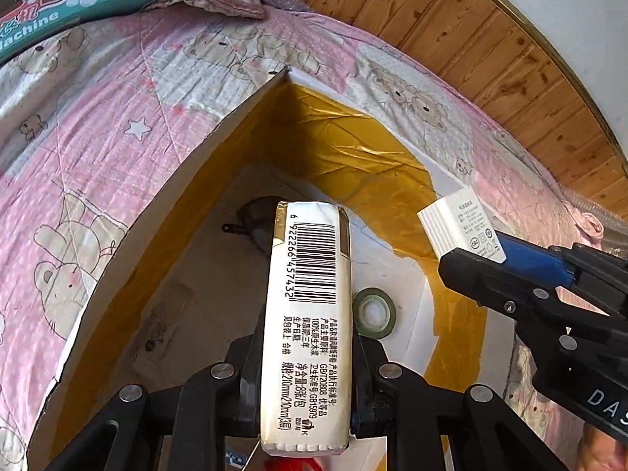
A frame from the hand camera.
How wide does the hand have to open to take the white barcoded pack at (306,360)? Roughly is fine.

2 cm

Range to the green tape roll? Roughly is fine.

27 cm

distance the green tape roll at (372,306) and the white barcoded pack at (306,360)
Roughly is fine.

21 cm

